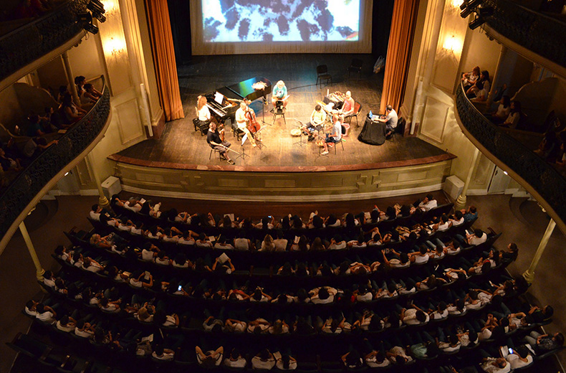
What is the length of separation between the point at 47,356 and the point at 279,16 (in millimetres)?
13093

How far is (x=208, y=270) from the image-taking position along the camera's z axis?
8438 millimetres

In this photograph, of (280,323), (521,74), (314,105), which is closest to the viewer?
(280,323)

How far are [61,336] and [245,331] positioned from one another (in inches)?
133

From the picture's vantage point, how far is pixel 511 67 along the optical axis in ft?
32.5

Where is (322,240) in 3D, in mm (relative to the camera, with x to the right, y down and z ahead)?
(823, 1140, 9406)

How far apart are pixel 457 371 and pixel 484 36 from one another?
698 cm

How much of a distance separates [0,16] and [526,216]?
12126mm

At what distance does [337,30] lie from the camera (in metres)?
16.5

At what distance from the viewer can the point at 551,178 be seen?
681cm

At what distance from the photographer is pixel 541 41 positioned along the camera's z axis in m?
6.79

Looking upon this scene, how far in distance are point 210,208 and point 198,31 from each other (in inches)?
336

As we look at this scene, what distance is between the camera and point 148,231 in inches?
367

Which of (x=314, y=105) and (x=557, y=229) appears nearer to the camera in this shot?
(x=557, y=229)

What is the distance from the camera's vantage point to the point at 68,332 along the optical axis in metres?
7.76

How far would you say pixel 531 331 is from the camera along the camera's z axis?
7.92m

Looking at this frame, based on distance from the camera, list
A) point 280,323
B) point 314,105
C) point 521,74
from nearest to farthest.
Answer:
point 280,323 → point 521,74 → point 314,105

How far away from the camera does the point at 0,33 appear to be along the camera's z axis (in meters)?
7.41

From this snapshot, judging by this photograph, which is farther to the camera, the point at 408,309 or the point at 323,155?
the point at 323,155

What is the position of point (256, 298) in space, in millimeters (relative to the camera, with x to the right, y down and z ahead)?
(-462, 1982, 7891)

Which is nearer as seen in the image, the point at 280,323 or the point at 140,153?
the point at 280,323

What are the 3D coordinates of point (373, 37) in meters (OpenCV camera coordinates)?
(3.44, -5.64, 16.94)

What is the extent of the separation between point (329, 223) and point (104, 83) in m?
5.78
